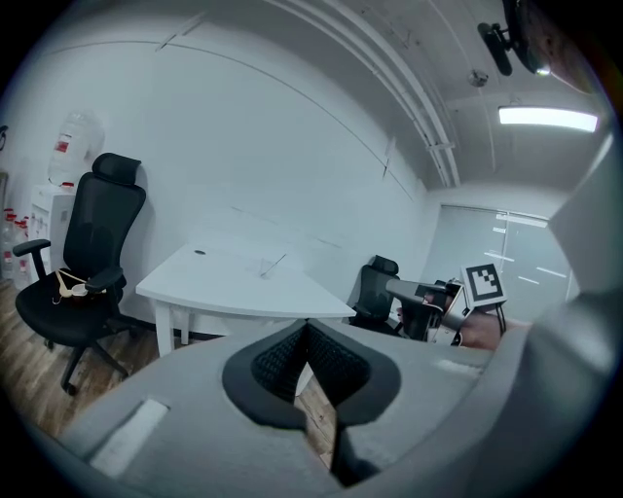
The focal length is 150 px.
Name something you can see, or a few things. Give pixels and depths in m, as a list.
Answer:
- table (225, 291): 0.485 m
- cup (267, 270): 0.768 m

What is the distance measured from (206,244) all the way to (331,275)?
1.085 meters

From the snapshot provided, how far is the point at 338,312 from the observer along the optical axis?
67.3 cm

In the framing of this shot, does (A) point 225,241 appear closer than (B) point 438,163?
Yes

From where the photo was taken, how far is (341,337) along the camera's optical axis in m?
0.078

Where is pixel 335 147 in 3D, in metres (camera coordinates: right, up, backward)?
(0.209, 0.893, -1.151)

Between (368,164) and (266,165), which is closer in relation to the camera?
(266,165)

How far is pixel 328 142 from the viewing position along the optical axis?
1.110 m

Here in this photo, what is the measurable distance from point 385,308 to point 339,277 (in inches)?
28.86

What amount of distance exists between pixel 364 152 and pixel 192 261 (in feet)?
5.615

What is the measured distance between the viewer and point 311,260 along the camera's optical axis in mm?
1255

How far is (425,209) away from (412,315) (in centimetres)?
289.0

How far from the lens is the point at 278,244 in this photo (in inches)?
42.71

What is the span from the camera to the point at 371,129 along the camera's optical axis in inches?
52.09

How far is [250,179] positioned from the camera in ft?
2.923

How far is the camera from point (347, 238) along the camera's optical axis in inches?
55.80

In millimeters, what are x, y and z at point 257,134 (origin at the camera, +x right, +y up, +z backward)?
(-375, 782, -836)

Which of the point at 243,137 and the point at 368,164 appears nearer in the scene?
the point at 243,137
